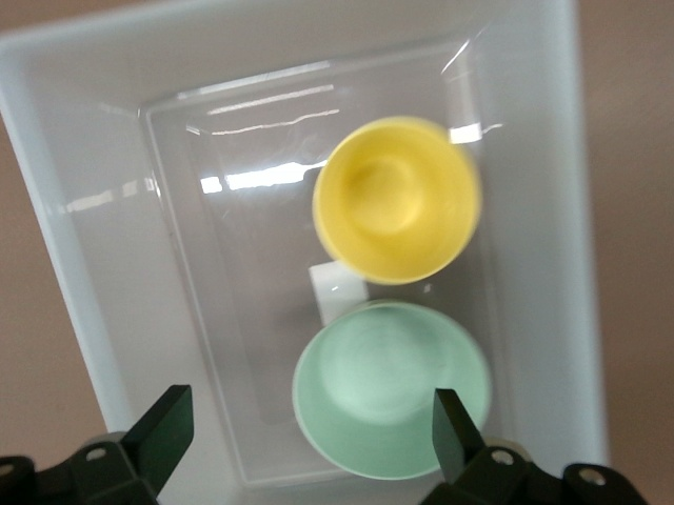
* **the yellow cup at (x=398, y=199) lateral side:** Right.
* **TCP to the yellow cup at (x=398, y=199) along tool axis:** 115 mm.
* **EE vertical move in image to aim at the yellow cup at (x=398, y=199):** Up.
